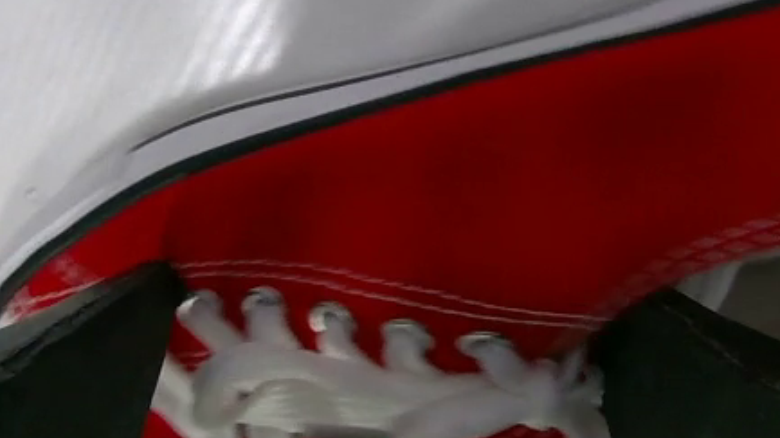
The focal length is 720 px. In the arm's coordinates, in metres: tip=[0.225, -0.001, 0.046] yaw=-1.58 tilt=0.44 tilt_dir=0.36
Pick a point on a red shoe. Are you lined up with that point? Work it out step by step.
Red shoe: pixel (402, 244)
Where the gripper would land: (374, 273)
Error right in the image ≈ 0.009 m
Error up in the image ≈ 0.020 m
Image right, in the arm's axes = (cos(yaw), sin(yaw)) = (cos(-1.58), sin(-1.58)) = (-0.009, -1.000)
Image up, in the arm's axes = (-sin(yaw), cos(yaw)) = (1.000, -0.009)
Move = error right × image right + error up × image up = 0.009 × (-0.009, -1.000) + 0.020 × (1.000, -0.009) = (0.020, -0.009) m
Target = tip + move = (0.225, -0.001) + (0.020, -0.009) = (0.245, -0.010) m
Distance to move = √(0.020² + (-0.009)²) = 0.022 m
Lined up (within 0.02 m)? 0.022 ≥ 0.02, so no
